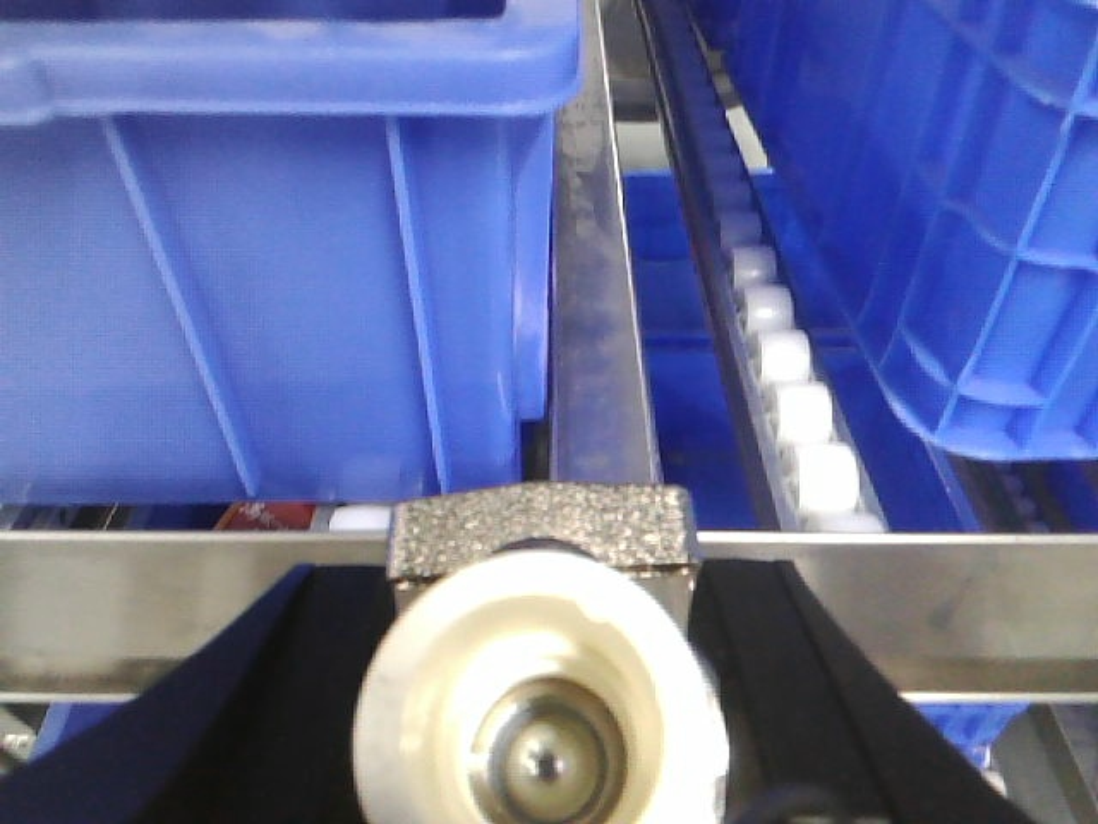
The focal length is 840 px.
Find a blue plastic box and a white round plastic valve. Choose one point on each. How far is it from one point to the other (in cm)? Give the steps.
Blue plastic box: pixel (277, 205), depth ≈ 22.2 cm
White round plastic valve: pixel (536, 690), depth ≈ 8.5 cm
Difference across the image ≈ 10.1 cm
Depth difference = 22.2 - 8.5 = 13.7 cm
Distance = sqrt(difference across the image^2 + depth difference^2) = sqrt(10.1^2 + 13.7^2) = 17.0 cm
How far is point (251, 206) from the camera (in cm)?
22.2
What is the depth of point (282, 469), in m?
0.294
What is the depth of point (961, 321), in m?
0.291
